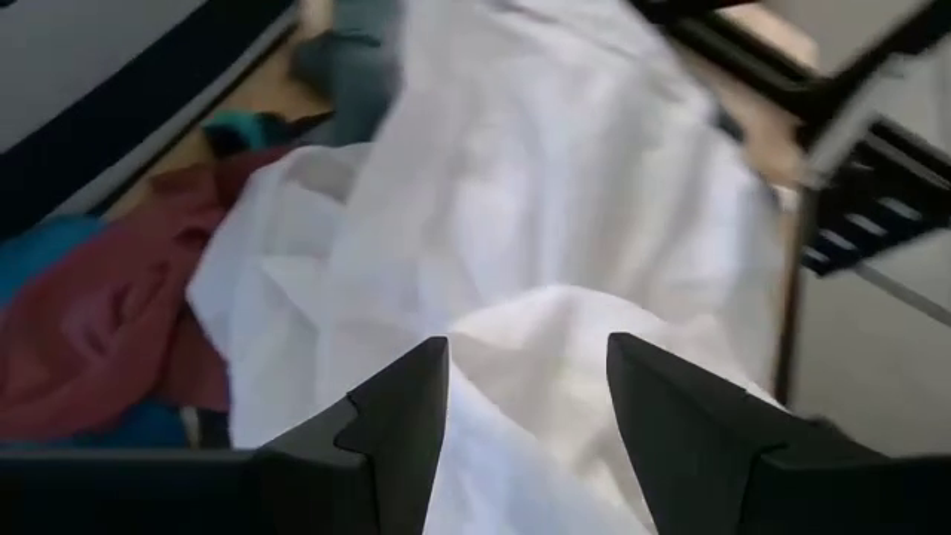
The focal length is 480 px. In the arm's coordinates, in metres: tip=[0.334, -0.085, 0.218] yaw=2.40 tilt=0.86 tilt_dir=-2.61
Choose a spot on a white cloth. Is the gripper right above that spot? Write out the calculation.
White cloth: at (556, 220)
Going straight down, the gripper lands at: (478, 387)
Offset right in the picture: about 0.034 m
Offset up in the picture: about 0.068 m
Picture right, in the arm's axes = (cos(yaw), sin(yaw)) = (cos(2.40), sin(2.40)) = (-0.737, 0.675)
Picture up, in the arm's axes = (-sin(yaw), cos(yaw)) = (-0.675, -0.737)
Move = offset right * picture right + offset up * picture up = 0.034 * (-0.737, 0.675) + 0.068 * (-0.675, -0.737) = (-0.071, -0.027) m
Goal = tip + move = (0.334, -0.085) + (-0.071, -0.027) = (0.263, -0.112) m
Distance to move = sqrt((-0.071)^2 + (-0.027)^2) = 0.076 m
Lined up (within 0.02 m)? 0.076 >= 0.02, so no
